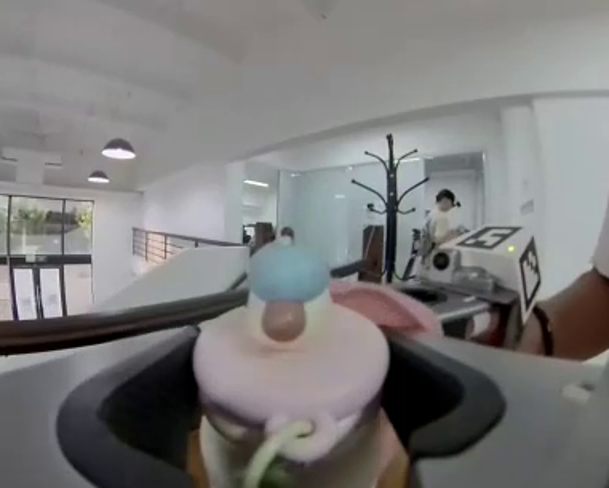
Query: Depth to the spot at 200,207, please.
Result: 405.5 centimetres
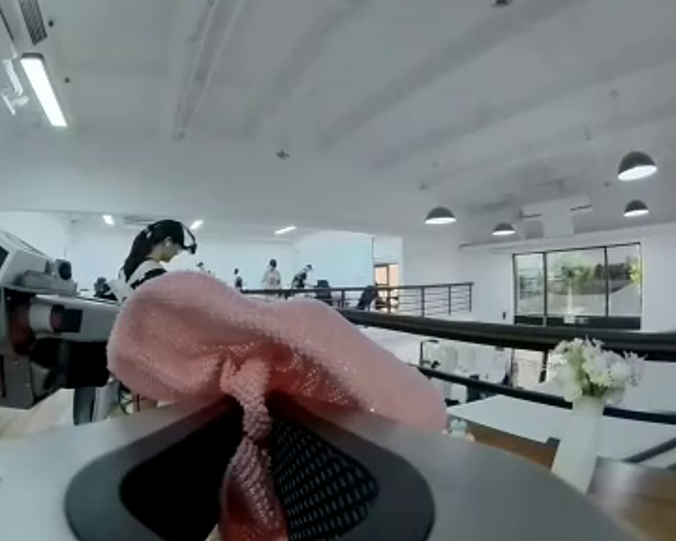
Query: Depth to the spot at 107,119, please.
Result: 275.3 centimetres
